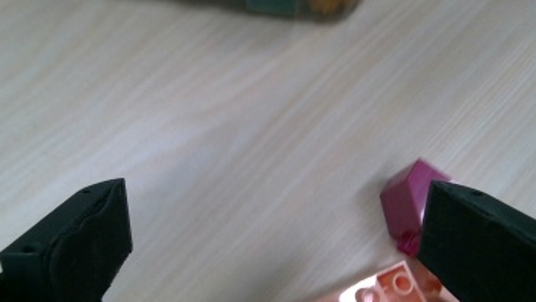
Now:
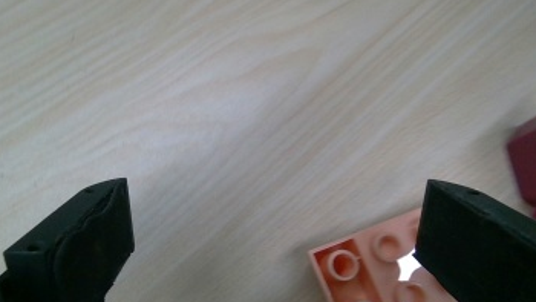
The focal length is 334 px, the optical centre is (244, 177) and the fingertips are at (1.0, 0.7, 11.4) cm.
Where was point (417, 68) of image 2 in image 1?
[314, 134]
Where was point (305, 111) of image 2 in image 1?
[227, 177]
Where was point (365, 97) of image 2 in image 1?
[273, 162]
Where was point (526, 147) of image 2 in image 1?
[394, 196]
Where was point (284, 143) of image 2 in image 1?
[210, 206]
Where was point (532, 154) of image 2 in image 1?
[397, 201]
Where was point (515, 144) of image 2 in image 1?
[386, 193]
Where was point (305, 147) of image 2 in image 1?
[227, 208]
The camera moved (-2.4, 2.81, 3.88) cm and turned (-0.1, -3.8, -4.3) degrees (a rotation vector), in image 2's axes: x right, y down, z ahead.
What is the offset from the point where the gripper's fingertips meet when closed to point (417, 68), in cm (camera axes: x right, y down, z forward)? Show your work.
Same point in image 1: (314, 134)
Lens distortion: small
With the camera's turn undone = (314, 134) rotated by (0.1, 3.8, 4.3) degrees = (341, 139)
Shift in x = 341 - 417 = -76 px
Pixels from centre = 341 - 244 = 97 px
Depth = (focal length * move right - pixels from centre * move ahead) / shift = (334 * (-2.4) - 97 * 3.88) / (-76) = (-801.6 - 376.36) / (-76) = -1177.96 / (-76) = 15.5 cm
Right of the camera = (x - centre x) * depth / focal length = (417 - 244) * 15.5 / 334 = 8.0 cm
Down from the camera = (y - centre y) * depth / focal length = (68 - 177) * 15.5 / 334 = -5.1 cm
Offset = (right, down, depth) - fingertips = (8.0, -5.1, 15.5) - (1.0, 0.7, 11.4) = (7.0, -5.8, 4.1) cm
Would closing now pinch that exact spot? no
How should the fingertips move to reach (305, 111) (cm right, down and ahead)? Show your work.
Same point in image 1: (227, 177)
Lens distortion: small
With the camera's turn undone = (227, 177) rotated by (0.1, 3.8, 4.3) degrees = (249, 176)
Shift in y = 176 - 111 = 65 px
Pixels from centre = 176 - 177 = -1 px
Depth = (focal length * move down - pixels from centre * move ahead) / shift = (334 * 2.81 - (-1) * 3.88) / 65 = (938.54 - (-3.88)) / 65 = 942.42 / 65 = 14.5 cm
Right of the camera = (x - centre x) * depth / focal length = (305 - 244) * 14.5 / 334 = 2.6 cm
Down from the camera = (y - centre y) * depth / focal length = (111 - 177) * 14.5 / 334 = -2.9 cm
Offset = (right, down, depth) - fingertips = (2.6, -2.9, 14.5) - (1.0, 0.7, 11.4) = (1.6, -3.6, 3.1) cm
Would closing now pinch that exact spot? no
